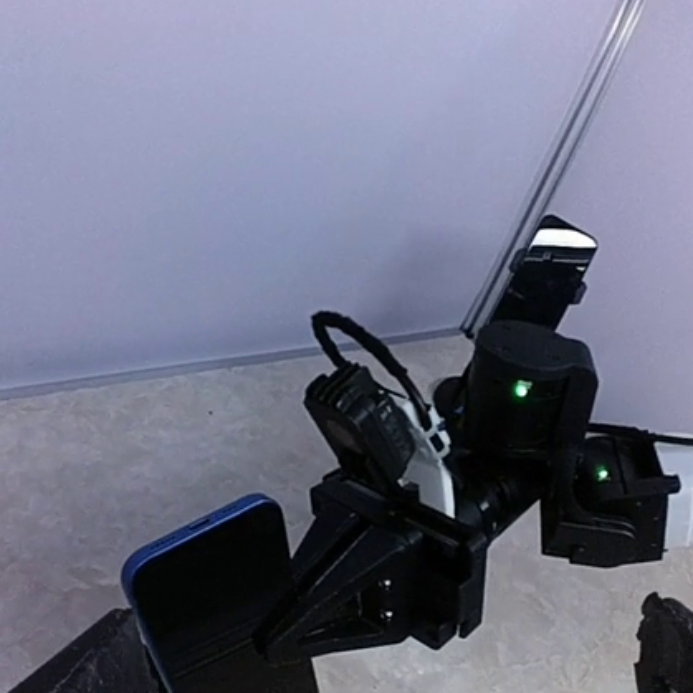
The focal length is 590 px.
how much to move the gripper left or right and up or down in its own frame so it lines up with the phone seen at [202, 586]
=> left: 0.070 metres, then down: 0.080 metres
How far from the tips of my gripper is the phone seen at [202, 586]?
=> approximately 0.133 metres
